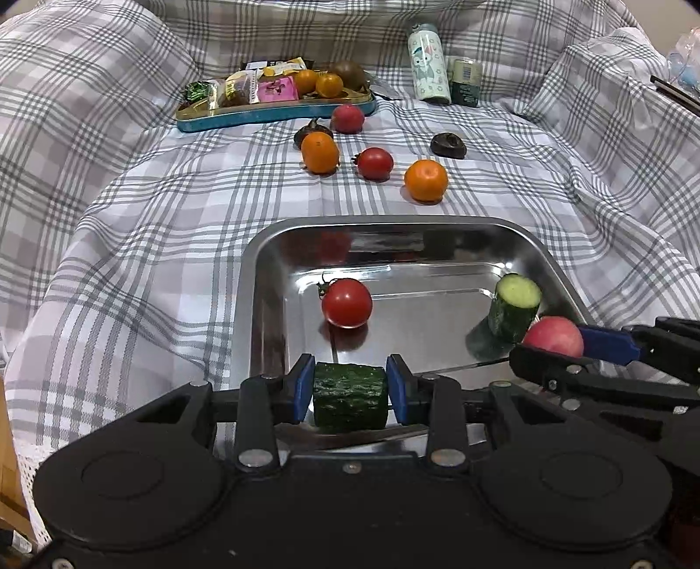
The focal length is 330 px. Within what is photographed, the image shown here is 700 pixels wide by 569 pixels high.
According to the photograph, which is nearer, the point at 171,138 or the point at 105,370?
the point at 105,370

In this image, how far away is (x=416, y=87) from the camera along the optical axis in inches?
19.40

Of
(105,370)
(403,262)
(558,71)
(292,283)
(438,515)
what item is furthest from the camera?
(558,71)

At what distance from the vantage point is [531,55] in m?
0.436

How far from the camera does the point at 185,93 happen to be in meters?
0.385

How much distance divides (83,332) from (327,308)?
0.483 feet

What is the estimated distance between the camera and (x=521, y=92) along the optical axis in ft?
1.644

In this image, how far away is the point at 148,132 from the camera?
0.364 metres

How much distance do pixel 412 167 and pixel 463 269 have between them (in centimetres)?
10.4

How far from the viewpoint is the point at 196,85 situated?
0.427m

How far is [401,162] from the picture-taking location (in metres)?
0.340

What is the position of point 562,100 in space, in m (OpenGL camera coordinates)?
(0.388, 0.343, -0.439)

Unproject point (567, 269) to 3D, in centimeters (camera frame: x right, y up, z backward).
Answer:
(20.5, 1.5, -26.3)

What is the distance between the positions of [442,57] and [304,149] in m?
0.392

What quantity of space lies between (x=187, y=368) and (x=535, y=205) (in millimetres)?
354

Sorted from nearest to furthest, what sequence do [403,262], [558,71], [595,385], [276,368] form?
[595,385] → [276,368] → [403,262] → [558,71]

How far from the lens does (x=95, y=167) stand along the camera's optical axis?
298 mm

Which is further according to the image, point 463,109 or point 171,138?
point 463,109

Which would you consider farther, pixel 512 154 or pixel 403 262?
pixel 512 154

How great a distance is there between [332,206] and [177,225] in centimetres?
14.1

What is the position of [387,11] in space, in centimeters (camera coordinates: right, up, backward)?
(6.0, 48.5, -42.4)

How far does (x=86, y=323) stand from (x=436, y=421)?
0.167 metres

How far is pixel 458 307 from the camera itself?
0.244 meters
